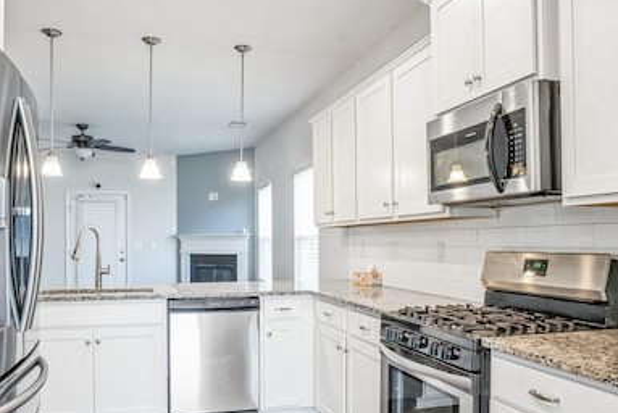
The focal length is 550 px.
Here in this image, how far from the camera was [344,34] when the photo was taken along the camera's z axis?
4.04 m

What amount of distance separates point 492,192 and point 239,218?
6.68 meters

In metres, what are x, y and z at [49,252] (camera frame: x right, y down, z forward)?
(-3.97, 0.71, 8.13)

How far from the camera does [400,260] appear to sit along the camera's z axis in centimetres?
381

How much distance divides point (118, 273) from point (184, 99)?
154 inches

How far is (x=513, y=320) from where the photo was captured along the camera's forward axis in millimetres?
2188

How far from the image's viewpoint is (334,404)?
330 centimetres

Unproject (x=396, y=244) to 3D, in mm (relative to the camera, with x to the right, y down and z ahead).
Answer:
(611, 275, 3889)

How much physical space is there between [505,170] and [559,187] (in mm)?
204

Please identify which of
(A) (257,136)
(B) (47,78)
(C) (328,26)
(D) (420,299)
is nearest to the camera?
(D) (420,299)

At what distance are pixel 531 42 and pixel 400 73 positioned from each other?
114 cm

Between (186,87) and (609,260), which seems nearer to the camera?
(609,260)

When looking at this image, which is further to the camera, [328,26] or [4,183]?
[328,26]

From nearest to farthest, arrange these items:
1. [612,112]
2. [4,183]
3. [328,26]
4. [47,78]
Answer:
1. [4,183]
2. [612,112]
3. [328,26]
4. [47,78]

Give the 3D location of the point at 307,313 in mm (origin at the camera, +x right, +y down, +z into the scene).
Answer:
(-14, 742, 3716)

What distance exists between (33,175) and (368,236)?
302cm

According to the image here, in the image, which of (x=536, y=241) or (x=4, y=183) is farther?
(x=536, y=241)

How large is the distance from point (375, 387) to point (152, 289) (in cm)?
176

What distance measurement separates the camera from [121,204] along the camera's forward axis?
8.49 m

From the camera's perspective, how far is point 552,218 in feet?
8.04

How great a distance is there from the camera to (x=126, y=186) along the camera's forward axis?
8.52 m

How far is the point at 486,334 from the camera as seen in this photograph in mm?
1896

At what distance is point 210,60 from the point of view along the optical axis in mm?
4530
